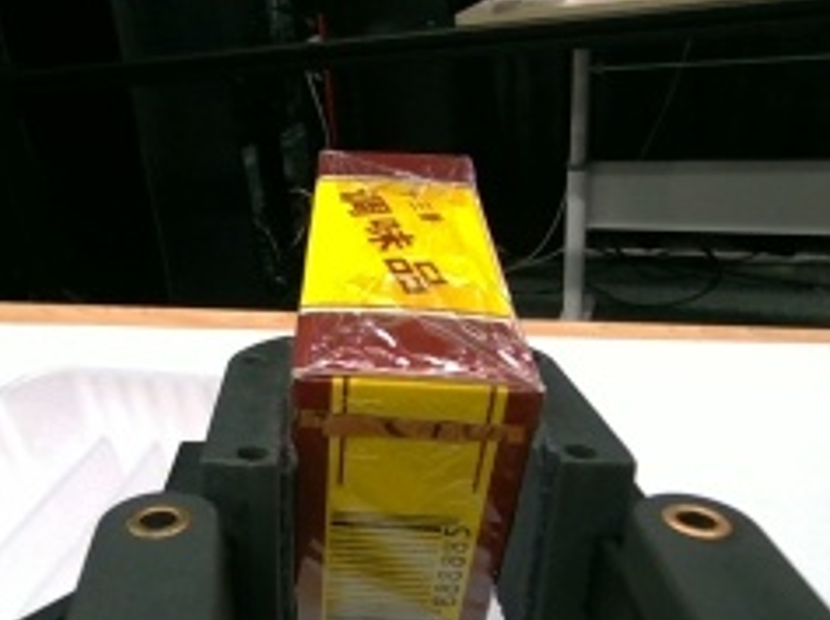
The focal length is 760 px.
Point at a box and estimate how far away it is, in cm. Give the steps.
Location: (418, 390)
Edges: (297, 470), (518, 473)
Span in pixels = sqrt((518 - 297)**2 + (473 - 470)**2) = 221 px
Actual span ~ 2.4 cm
Depth = focal length * actual span / span in pixels = 760 * 2.4 / 221 = 8.3 cm
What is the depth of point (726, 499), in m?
0.337
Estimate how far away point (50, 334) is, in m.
0.596
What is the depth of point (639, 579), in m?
0.068
